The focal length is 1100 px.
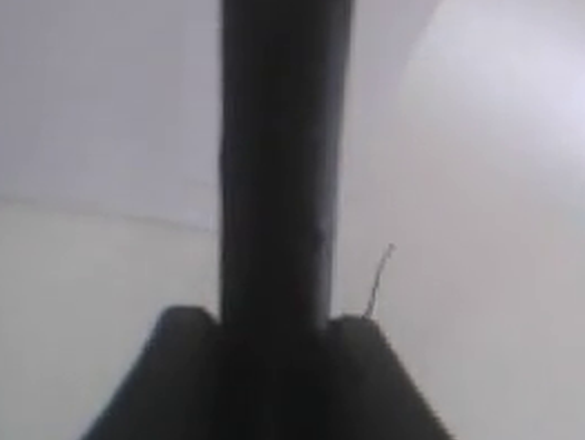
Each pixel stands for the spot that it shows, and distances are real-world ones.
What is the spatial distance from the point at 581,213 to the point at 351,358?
12.9 cm

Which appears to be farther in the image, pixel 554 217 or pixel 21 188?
pixel 554 217

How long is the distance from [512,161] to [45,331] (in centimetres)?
9.3

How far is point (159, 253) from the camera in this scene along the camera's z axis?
0.485 feet

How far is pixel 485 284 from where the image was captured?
210 millimetres

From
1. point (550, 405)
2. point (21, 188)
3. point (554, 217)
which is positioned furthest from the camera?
point (550, 405)

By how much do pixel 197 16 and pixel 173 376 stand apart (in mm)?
51

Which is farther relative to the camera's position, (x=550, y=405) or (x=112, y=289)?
(x=550, y=405)

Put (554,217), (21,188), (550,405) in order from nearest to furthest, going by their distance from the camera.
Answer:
(21,188), (554,217), (550,405)

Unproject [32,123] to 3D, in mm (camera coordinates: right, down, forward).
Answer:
(-30, -11, 126)

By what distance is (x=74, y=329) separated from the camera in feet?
0.474

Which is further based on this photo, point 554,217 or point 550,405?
point 550,405

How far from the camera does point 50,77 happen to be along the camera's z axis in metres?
0.124

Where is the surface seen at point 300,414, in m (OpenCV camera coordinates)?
(0.001, 0.019, 0.108)

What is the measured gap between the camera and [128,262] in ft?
0.476

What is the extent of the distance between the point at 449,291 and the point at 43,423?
8.4 centimetres

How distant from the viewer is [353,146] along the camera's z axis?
6.55 inches

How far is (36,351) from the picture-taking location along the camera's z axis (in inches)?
5.59

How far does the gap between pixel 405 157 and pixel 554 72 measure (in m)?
0.036

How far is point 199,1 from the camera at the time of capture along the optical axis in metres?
0.133

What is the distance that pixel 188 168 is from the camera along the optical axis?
14.4cm

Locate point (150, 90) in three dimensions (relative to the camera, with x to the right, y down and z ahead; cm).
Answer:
(-1.7, -1.6, 13.4)

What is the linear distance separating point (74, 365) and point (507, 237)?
9.3 centimetres
